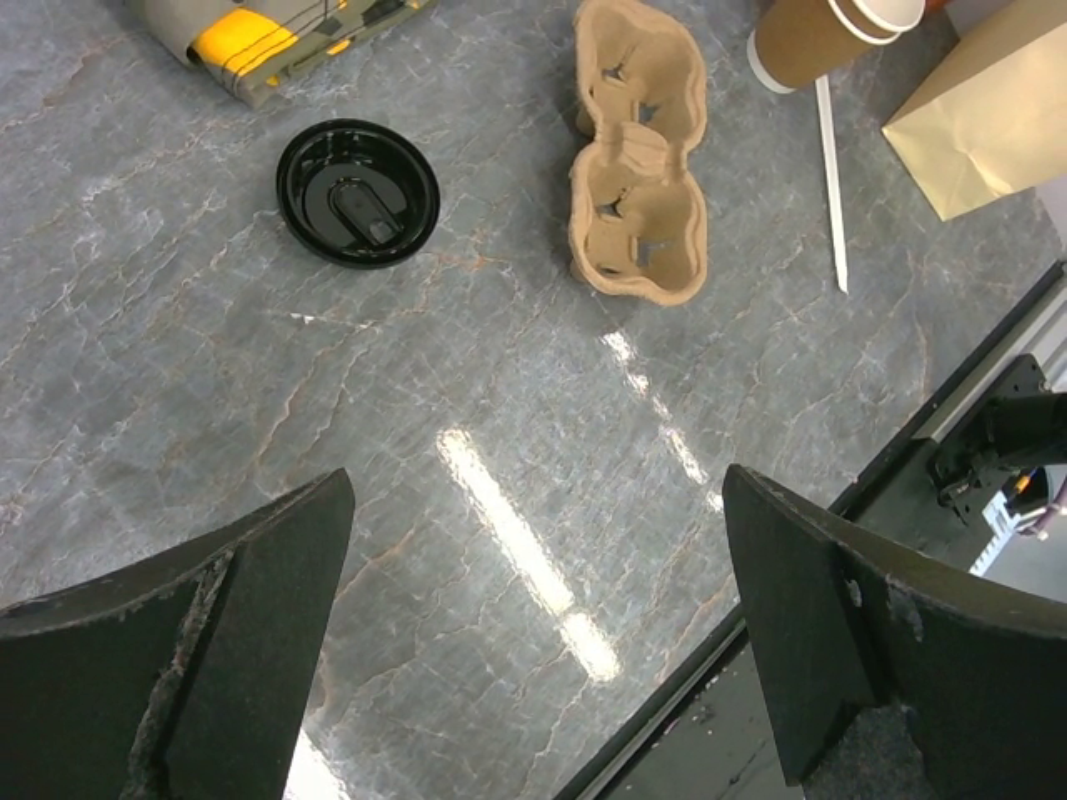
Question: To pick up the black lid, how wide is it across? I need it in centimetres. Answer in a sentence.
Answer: The black lid is roughly 8.8 cm across.

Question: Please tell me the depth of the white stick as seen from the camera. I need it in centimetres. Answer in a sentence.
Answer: The camera sees the white stick at a depth of 57.4 cm.

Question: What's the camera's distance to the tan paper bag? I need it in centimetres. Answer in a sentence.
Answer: The tan paper bag is at a depth of 55.0 cm.

